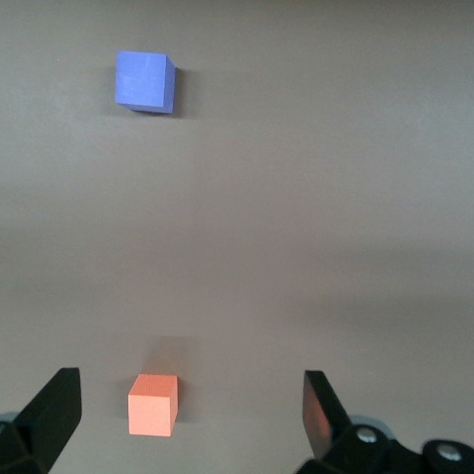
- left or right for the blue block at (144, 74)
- Left!
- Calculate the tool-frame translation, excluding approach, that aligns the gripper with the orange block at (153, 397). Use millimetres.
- It's 81 millimetres to the left and 208 millimetres down in the gripper's frame.
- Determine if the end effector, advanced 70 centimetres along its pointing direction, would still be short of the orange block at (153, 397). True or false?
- False.
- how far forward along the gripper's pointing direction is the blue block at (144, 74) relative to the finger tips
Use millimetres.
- Approx. 315 millimetres.
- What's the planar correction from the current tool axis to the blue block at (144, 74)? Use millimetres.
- To line the gripper up with the blue block at (144, 74) in its own frame, it should move 76 millimetres to the left and 219 millimetres up.
